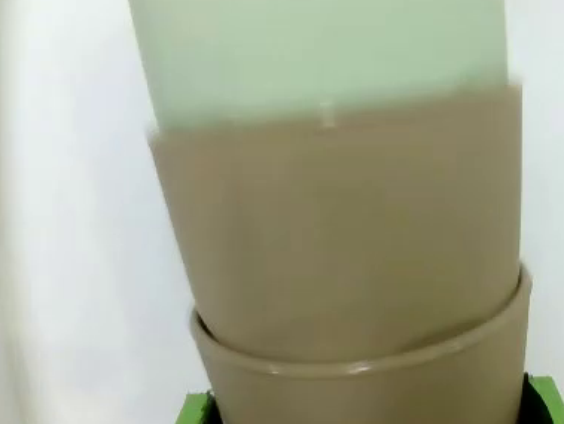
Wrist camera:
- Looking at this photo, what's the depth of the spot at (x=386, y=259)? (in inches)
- 4 in
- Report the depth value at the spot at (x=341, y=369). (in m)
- 0.10 m
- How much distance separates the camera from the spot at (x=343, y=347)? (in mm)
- 95 mm
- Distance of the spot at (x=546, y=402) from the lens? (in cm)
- 11 cm
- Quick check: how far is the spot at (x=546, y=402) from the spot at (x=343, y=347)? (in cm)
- 6 cm
